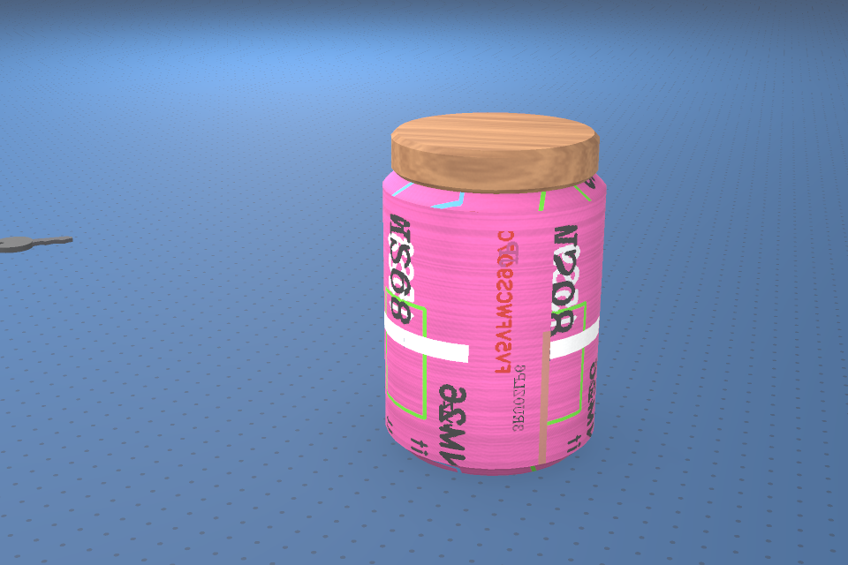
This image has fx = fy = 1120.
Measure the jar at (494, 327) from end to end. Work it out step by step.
True size: about 13.8 cm
Opposite edges: (494, 112), (494, 475)
Apparent size = 475 - 112 = 363 px
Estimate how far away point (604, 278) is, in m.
0.63
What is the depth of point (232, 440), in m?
0.44
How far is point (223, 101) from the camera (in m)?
1.19
